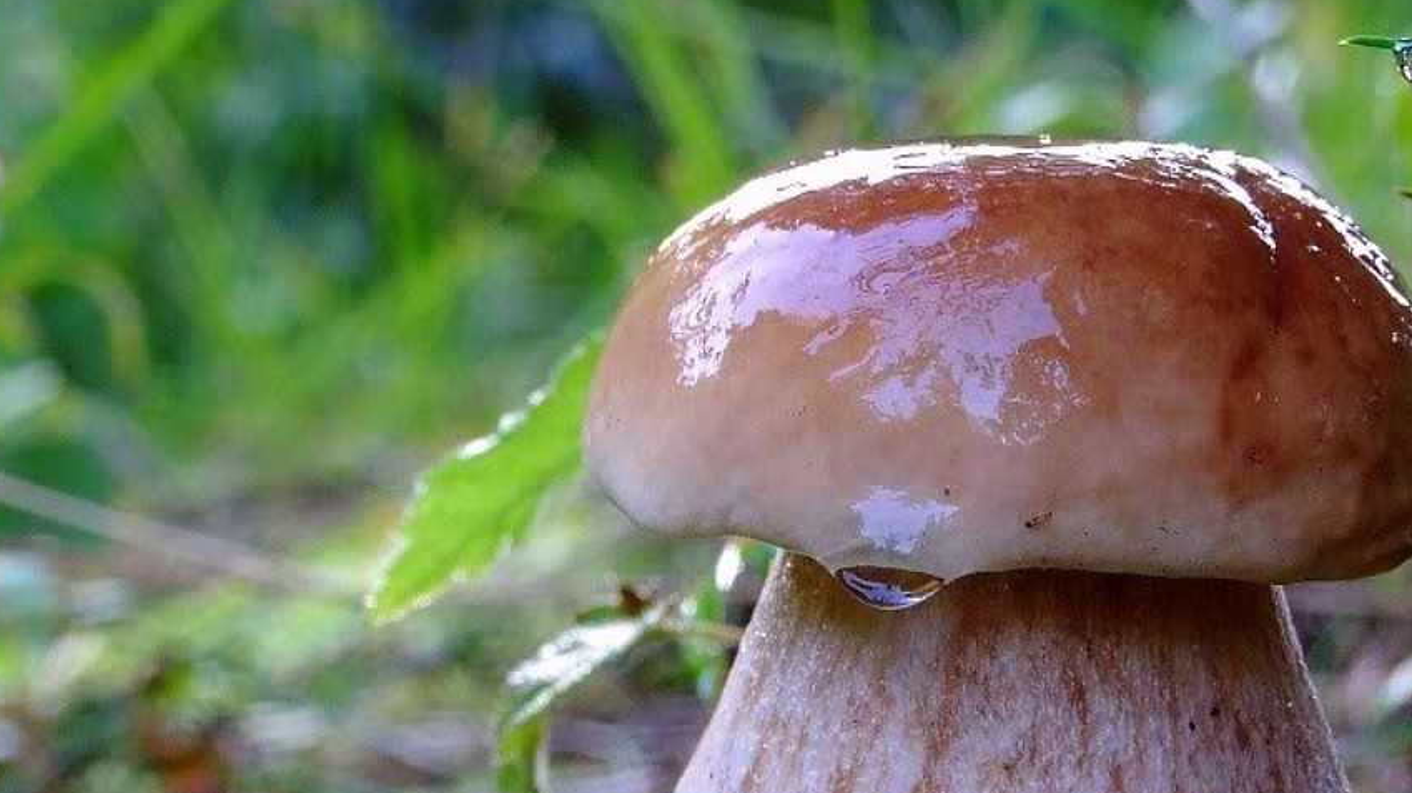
Prompt: If you measured from the camera, would the mushroom cap @ (1026, 366) or the broad green leaf @ (486, 491) be closer?
Response: The mushroom cap is nearer the lens.

Prompt: depth from camera for the mushroom @ (1020, 619)
(Unit: cm) Round it.
Response: Its depth is about 30 centimetres.

Prompt: the depth at the twig @ (103, 519) (cm)? Round it.
Response: Close to 54 centimetres.

